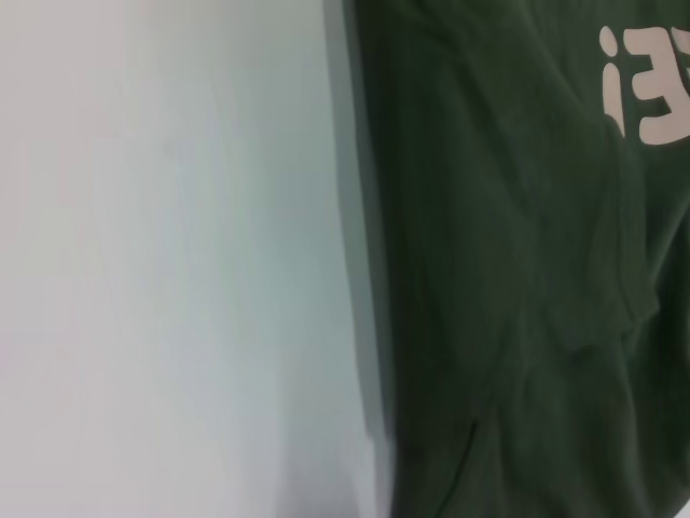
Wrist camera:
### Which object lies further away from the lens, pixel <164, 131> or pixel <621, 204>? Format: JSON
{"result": "pixel <621, 204>"}

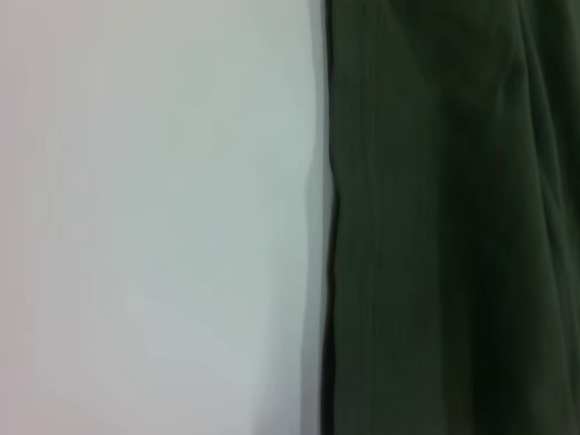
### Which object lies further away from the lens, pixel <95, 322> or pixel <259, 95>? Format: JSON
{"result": "pixel <259, 95>"}

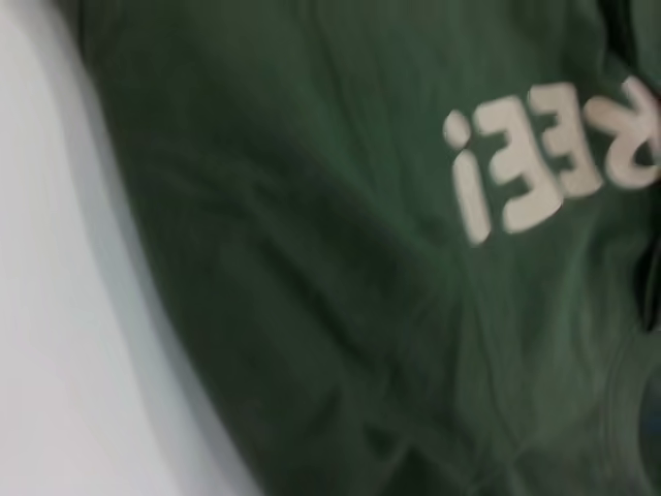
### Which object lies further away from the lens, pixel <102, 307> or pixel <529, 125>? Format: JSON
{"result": "pixel <529, 125>"}

